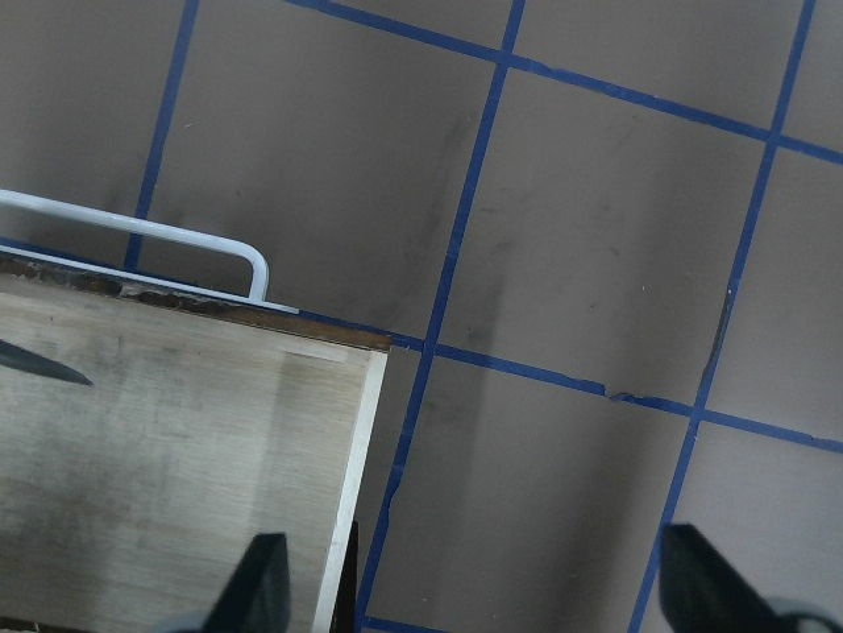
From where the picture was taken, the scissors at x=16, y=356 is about 36.3 cm away.
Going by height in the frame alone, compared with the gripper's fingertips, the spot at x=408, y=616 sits lower.
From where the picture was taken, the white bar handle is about 33.3 cm away.
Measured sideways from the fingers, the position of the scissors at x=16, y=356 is 25.7 cm left.
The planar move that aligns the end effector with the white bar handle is 22.2 cm left and 10.1 cm up.
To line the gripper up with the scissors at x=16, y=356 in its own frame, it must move 1.4 cm up.
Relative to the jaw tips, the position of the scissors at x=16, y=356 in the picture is higher.
